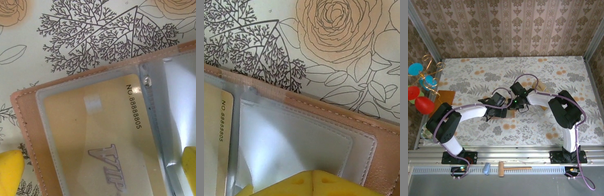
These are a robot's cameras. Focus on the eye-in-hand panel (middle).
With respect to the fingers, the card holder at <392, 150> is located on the right.
